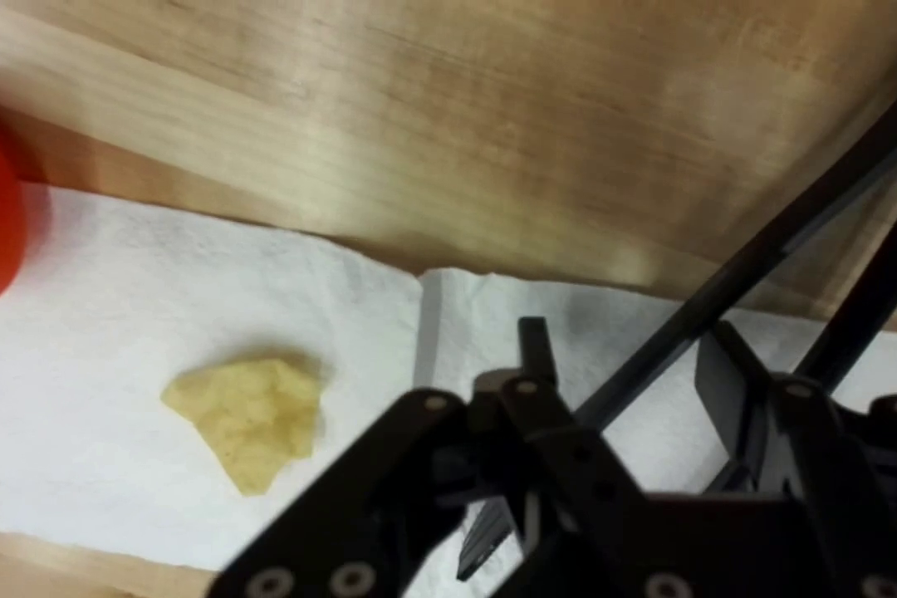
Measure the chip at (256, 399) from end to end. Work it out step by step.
Physical size ~ 4.1 cm
Opposite edges: (224, 361), (306, 458)
Size in pixels = sqrt((306 - 224)**2 + (458 - 361)**2) = 127 px
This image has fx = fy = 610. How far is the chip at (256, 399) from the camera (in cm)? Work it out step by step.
Distance from the camera = focal length * physical size / size in pixels = 610 * 4.1 / 127 = 19.7 cm
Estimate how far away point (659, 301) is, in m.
0.176
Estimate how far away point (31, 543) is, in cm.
24.3
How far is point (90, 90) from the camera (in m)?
0.167
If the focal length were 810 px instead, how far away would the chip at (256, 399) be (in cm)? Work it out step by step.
Distance from the camera = focal length * physical size / size in pixels = 810 * 4.1 / 127 = 26.1 cm
